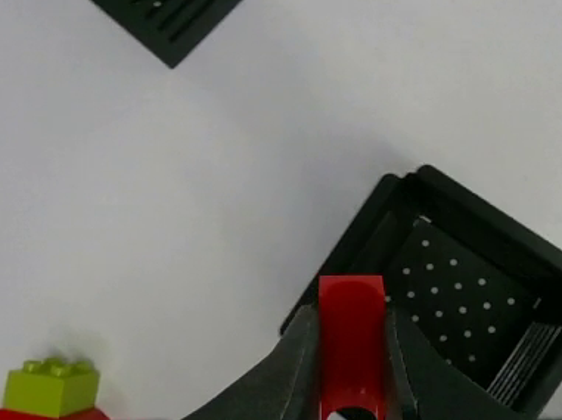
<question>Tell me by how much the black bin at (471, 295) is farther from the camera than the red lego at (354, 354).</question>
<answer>14.4 cm</answer>
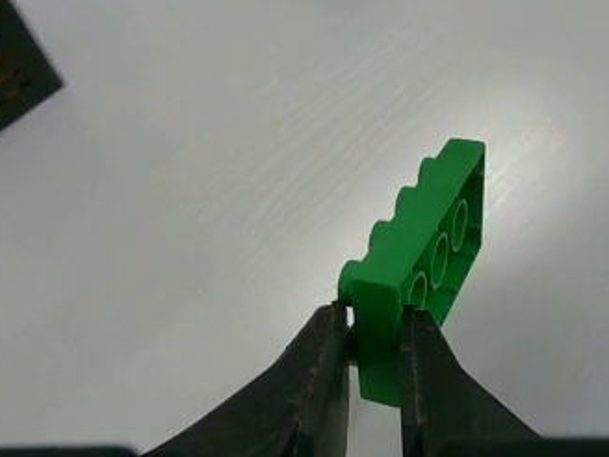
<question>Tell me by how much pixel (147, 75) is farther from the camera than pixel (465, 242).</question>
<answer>19.4 cm</answer>
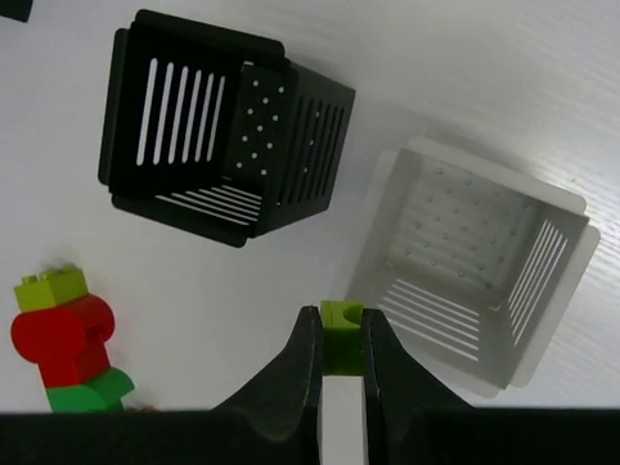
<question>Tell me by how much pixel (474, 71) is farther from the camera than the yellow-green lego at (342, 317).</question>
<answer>13.5 cm</answer>
